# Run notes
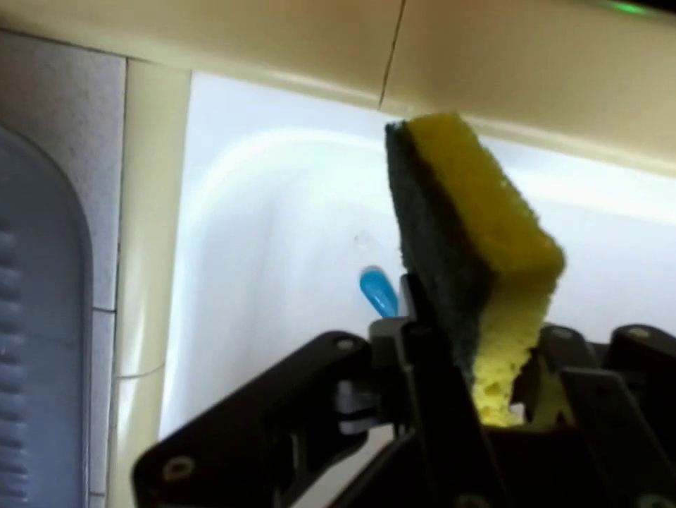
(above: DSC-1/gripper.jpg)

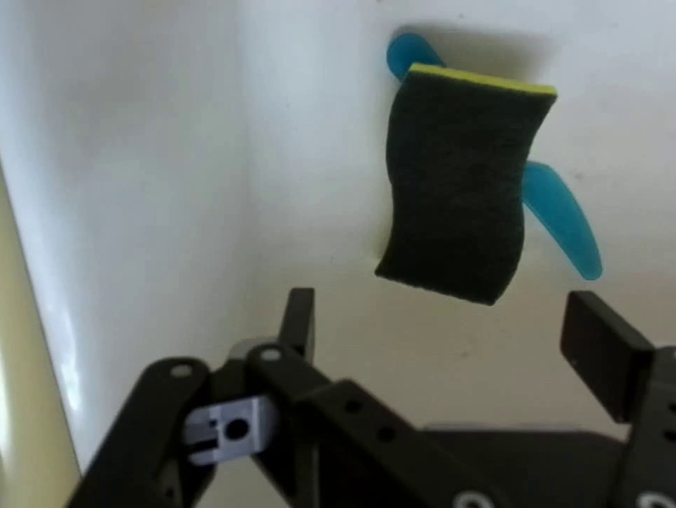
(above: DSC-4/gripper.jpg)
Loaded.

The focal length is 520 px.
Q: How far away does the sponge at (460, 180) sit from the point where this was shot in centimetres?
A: Its depth is about 23.9 cm.
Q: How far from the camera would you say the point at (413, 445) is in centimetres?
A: Roughly 8.2 cm from the viewpoint.
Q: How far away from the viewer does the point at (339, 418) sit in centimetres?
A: It's roughly 8.9 cm from the lens.
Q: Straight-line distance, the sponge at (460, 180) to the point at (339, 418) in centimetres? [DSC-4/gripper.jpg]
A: Best guess: 17.2 cm.
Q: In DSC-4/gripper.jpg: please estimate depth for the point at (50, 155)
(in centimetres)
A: Approximately 15.9 cm.
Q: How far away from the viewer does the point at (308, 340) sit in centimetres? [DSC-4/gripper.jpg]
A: Looks like 13.3 cm.
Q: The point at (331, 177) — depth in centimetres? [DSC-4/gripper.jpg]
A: Approximately 29.1 cm.
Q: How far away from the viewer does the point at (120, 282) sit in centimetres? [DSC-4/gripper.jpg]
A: Maybe 19.4 cm.
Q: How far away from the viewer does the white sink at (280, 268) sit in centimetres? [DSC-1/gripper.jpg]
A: Maybe 40.2 cm.
